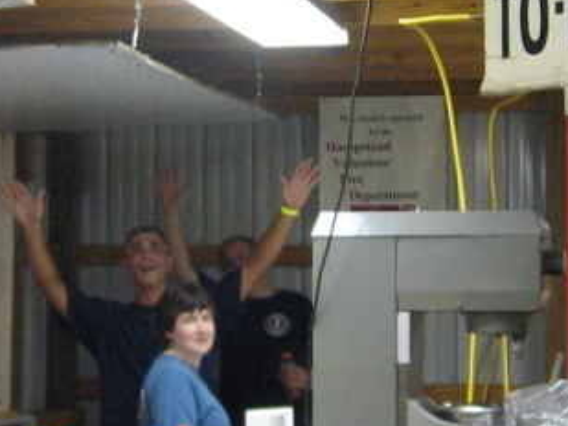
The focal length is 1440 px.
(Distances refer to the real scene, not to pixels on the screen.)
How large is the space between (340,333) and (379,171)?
448 centimetres

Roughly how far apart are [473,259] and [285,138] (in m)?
4.71

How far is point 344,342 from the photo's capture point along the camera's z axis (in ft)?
12.8

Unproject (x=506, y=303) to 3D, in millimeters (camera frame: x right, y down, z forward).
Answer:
(583, 238, 3753)

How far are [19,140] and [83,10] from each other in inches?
58.9

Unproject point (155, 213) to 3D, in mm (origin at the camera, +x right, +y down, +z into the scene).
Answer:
(-766, 6, 8585)

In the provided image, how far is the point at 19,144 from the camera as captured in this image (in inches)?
317

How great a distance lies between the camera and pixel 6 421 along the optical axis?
737cm

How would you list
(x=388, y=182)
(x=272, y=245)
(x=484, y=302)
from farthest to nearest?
1. (x=388, y=182)
2. (x=272, y=245)
3. (x=484, y=302)

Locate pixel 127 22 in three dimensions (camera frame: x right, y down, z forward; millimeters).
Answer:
(-734, -893, 6819)

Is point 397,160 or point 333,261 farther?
point 397,160

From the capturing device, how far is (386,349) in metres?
3.88

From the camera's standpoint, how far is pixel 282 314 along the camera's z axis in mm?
7509

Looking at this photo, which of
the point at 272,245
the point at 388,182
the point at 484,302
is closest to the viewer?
the point at 484,302

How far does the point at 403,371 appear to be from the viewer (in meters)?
3.88

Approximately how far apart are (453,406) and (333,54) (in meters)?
3.83

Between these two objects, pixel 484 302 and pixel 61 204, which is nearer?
pixel 484 302

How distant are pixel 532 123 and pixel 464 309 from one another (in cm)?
453

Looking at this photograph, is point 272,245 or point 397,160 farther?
point 397,160

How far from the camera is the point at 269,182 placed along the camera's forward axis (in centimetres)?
845

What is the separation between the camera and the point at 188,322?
5.26 metres

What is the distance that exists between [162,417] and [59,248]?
3457mm

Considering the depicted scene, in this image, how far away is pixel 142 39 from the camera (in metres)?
7.31
